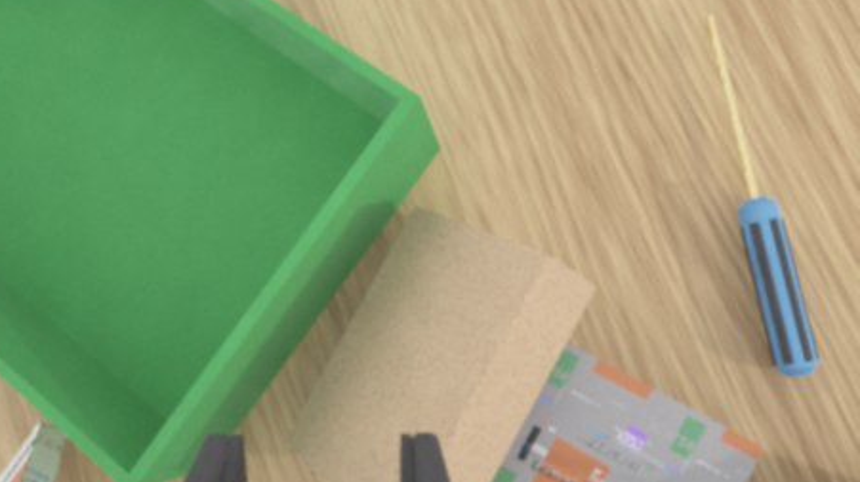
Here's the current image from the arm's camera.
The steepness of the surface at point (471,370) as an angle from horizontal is 41°.
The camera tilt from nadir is 11°.
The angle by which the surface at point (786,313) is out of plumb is 82°.
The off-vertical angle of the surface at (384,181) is 0°.
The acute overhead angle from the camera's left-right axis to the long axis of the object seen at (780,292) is 80°.
